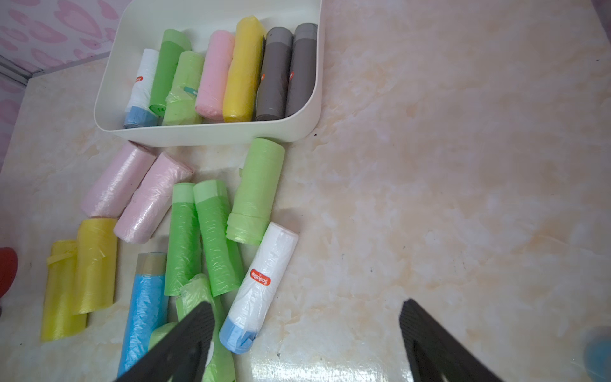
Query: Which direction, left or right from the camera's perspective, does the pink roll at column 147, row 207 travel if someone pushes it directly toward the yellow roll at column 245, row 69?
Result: right
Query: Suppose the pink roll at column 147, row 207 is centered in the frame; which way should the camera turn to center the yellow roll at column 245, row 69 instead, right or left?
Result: right
